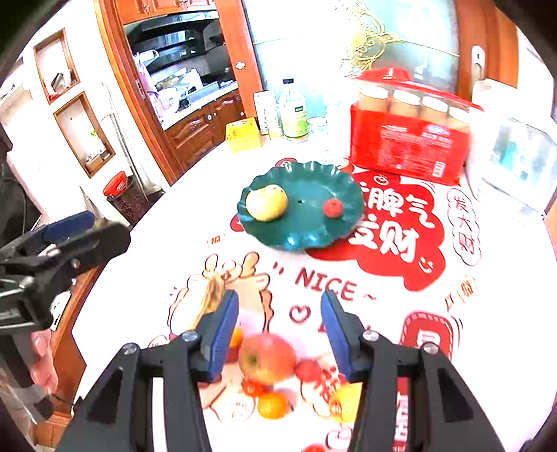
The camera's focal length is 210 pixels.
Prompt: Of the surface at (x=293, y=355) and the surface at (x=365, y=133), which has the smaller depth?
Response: The nearer one is the surface at (x=293, y=355).

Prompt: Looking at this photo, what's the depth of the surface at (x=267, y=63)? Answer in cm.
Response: The depth is 50.7 centimeters.

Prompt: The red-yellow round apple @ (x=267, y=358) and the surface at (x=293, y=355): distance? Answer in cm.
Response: Around 3.7 centimeters.

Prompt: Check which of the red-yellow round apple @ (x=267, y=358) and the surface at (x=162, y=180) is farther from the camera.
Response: The surface at (x=162, y=180) is farther.

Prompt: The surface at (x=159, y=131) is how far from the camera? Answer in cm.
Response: Around 101.8 centimeters.

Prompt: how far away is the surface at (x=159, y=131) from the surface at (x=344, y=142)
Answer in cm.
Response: That's roughly 113.0 centimeters.

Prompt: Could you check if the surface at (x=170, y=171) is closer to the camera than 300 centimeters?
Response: Yes.

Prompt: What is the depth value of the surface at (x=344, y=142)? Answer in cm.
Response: 45.4 centimeters from the camera.

